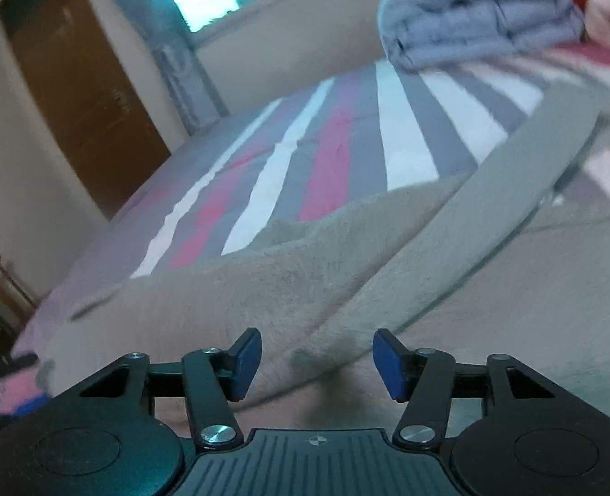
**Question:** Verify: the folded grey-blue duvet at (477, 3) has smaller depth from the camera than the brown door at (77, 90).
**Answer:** yes

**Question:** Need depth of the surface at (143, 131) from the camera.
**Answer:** Depth: 63.7 in.

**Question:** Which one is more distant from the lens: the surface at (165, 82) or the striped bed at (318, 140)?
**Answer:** The surface at (165, 82) is the more distant one.

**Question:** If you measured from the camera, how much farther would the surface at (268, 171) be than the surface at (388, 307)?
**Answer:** The surface at (268, 171) is 12.3 in farther back.

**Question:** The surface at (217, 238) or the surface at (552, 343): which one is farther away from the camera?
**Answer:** The surface at (217, 238) sits farther back.

